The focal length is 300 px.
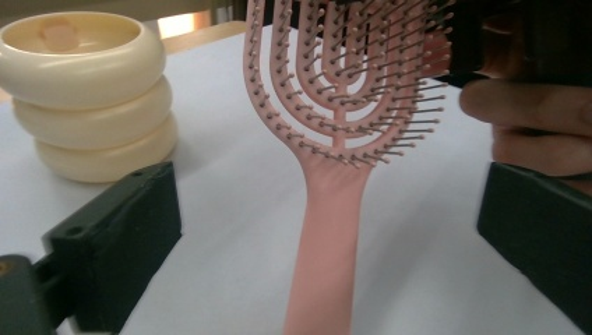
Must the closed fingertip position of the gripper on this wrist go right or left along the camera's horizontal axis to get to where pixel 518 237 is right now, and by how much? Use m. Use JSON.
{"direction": "right", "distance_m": 0.050}

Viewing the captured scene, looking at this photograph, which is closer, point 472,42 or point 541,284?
point 541,284

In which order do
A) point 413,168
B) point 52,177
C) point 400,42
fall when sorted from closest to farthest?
point 400,42 → point 52,177 → point 413,168

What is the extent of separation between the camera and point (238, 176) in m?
0.262

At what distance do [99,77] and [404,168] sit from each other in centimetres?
25.6

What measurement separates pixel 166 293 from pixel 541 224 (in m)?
0.186

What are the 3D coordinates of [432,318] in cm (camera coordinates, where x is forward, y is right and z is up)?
(18.7, 8.4, -9.4)

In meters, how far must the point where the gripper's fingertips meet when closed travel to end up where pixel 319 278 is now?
0.041

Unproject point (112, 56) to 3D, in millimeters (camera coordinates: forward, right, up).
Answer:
(190, -116, 70)

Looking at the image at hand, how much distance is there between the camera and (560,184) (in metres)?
0.074

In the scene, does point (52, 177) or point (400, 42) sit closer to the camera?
point (400, 42)

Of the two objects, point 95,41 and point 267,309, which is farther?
point 95,41

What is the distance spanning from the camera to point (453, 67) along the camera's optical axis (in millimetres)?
134

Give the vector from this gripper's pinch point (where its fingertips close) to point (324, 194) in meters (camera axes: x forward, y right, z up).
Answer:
(0.003, 0.001, -0.008)

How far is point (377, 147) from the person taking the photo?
11.5 centimetres

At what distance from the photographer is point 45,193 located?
22.6cm

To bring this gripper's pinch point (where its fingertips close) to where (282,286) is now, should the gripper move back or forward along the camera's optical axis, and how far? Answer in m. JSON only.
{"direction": "forward", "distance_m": 0.081}

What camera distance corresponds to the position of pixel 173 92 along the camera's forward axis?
1.161 ft

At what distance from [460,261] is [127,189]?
22.7cm

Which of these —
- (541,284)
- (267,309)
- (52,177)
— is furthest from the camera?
(52,177)

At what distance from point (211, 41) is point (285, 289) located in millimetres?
459

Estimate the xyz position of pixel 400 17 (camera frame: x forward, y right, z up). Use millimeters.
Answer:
(113, 39, 57)

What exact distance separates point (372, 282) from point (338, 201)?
11.3 centimetres

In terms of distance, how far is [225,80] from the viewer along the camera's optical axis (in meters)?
0.388

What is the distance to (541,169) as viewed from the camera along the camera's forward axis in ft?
0.432

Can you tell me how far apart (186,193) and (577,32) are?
0.245 metres

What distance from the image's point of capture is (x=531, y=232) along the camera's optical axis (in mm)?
77
